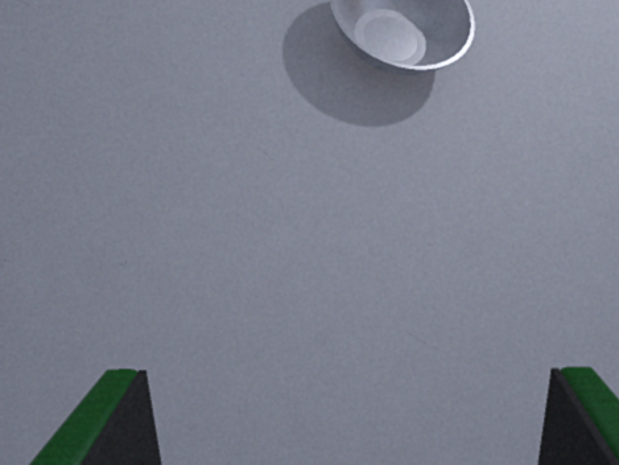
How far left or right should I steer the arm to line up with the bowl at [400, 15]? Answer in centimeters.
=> 5 to the right
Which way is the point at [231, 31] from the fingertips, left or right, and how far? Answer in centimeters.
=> 9 to the left
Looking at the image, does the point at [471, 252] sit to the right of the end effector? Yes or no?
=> yes
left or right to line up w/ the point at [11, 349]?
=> left
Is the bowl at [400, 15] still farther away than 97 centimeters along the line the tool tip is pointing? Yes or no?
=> no
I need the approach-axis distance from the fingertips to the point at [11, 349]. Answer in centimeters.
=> 18
